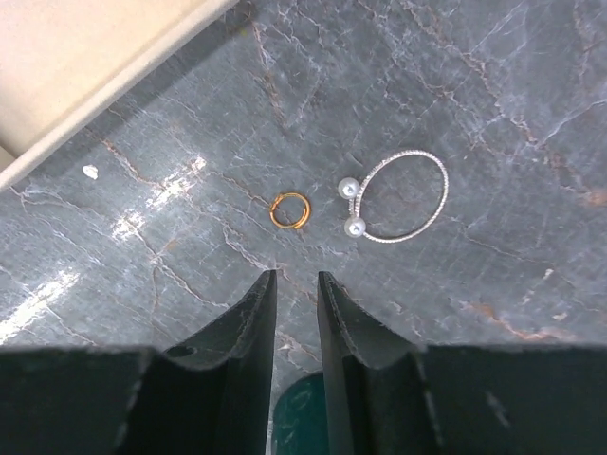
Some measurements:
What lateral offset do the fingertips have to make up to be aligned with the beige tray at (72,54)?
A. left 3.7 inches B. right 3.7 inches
A. left 3.7 inches
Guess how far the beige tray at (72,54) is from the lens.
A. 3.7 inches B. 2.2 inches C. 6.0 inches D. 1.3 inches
C. 6.0 inches
